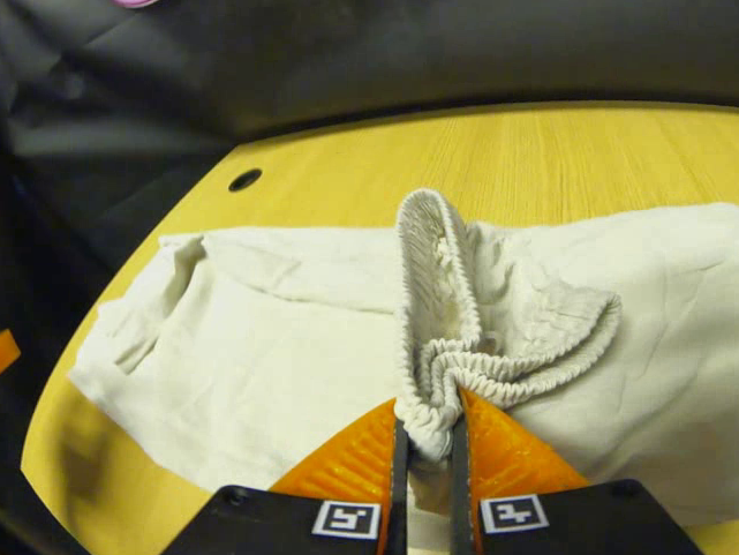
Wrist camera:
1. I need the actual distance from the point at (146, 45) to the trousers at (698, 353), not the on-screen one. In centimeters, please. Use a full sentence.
From the point at (146, 45) to the trousers at (698, 353) it is 68.0 centimeters.
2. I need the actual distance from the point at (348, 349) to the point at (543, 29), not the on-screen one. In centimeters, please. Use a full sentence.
From the point at (348, 349) to the point at (543, 29) it is 44.2 centimeters.
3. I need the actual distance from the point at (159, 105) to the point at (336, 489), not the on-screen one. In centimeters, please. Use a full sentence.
From the point at (159, 105) to the point at (336, 489) it is 63.4 centimeters.
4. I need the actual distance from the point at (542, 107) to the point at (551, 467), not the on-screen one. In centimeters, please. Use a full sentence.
From the point at (542, 107) to the point at (551, 467) it is 45.4 centimeters.
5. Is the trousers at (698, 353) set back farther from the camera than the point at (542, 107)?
nope
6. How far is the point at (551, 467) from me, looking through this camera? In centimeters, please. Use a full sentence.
The point at (551, 467) sits 7.9 centimeters from the camera.
